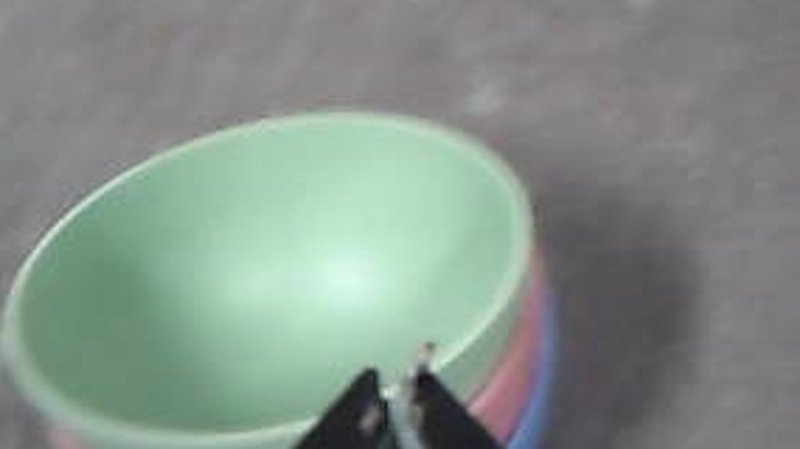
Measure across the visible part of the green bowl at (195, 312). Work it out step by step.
Actual size: about 15.0 cm
Edges: (31, 401), (520, 183)
Size in pixels = sqrt((520 - 31)^2 + (401 - 183)^2) = 535 px
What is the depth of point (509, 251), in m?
0.373
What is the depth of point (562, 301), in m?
0.458
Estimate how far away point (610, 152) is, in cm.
49.9
